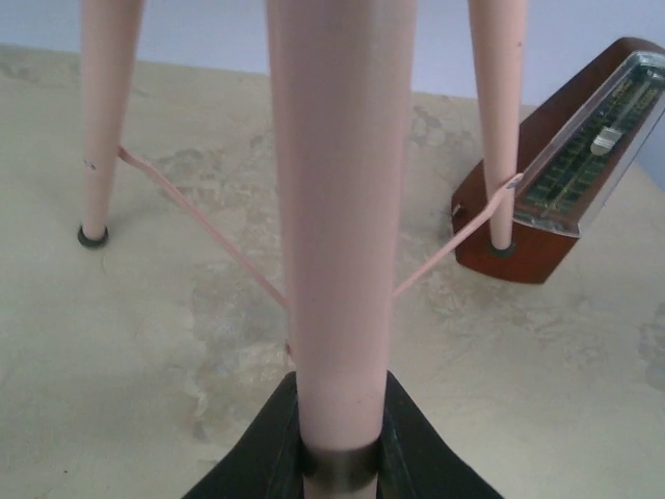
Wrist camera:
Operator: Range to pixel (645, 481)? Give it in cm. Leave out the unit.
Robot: 29.7
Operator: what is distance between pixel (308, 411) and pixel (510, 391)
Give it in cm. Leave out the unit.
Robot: 29.5
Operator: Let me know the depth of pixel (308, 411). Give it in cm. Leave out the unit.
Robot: 6.9
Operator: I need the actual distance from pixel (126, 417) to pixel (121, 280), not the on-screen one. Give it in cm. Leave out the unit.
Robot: 9.8
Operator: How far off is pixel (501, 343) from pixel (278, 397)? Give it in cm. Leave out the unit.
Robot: 31.0
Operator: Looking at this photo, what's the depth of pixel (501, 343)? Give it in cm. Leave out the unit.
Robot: 34.0
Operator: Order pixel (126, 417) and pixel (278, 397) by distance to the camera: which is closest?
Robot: pixel (278, 397)
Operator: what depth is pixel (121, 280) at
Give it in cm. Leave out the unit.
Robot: 29.0
